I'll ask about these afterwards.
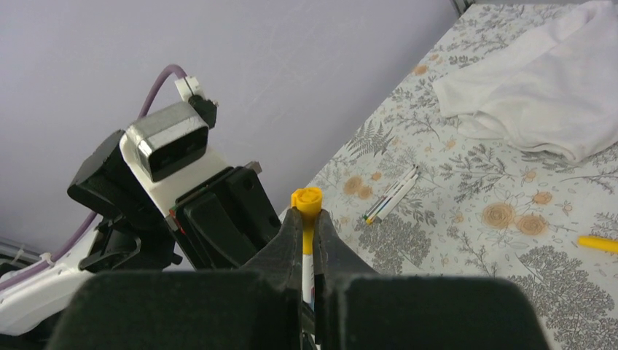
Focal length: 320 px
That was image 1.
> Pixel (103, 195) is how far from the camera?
251 mm
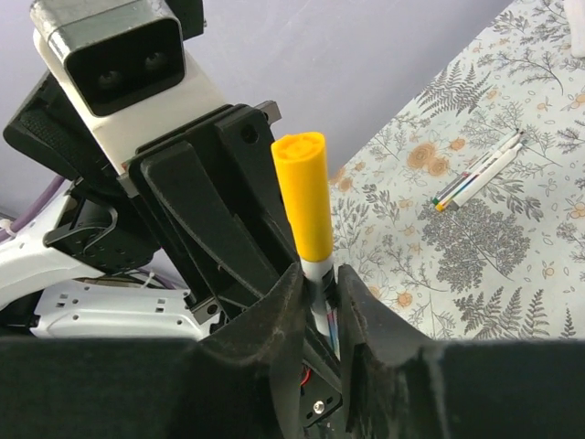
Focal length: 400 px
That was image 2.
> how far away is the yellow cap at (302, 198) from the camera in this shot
92 mm
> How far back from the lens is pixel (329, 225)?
104 mm
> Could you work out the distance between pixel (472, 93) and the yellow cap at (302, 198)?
543 mm
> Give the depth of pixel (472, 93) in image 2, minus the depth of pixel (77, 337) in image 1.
510 mm
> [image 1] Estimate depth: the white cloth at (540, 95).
423 mm
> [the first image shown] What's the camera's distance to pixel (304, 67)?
669 mm
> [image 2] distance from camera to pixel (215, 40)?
572 mm
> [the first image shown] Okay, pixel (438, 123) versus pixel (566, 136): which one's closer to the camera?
Pixel (566, 136)
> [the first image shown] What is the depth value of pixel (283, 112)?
698 mm
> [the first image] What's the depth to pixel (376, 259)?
518 mm
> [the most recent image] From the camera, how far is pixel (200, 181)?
166 mm
